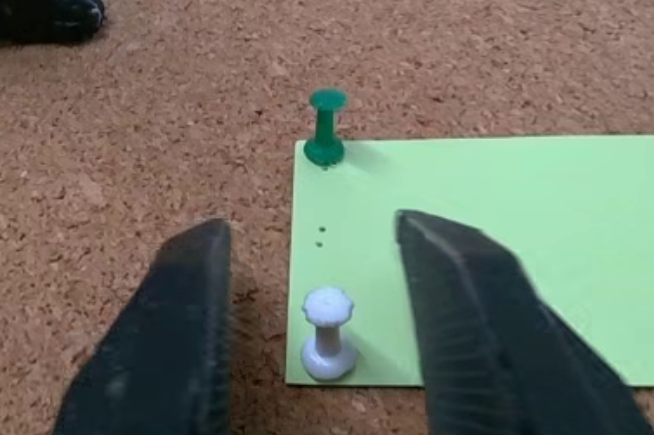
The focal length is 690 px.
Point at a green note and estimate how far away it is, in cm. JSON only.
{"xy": [538, 252], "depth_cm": 11.1}
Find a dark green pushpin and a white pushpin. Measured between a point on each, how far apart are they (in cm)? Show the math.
Dark green pushpin: pixel (325, 123), depth ≈ 12.4 cm
White pushpin: pixel (330, 331), depth ≈ 9.2 cm
Difference in the image plane ≈ 3.0 cm
Depth difference = 12.4 − 9.2 = 3.2 cm
Total distance = √(difference in the image plane² + depth difference²) = √(3.0² + 3.2²) = 4.4 cm
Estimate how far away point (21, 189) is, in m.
0.129
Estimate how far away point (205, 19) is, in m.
0.165
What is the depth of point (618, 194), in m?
0.118
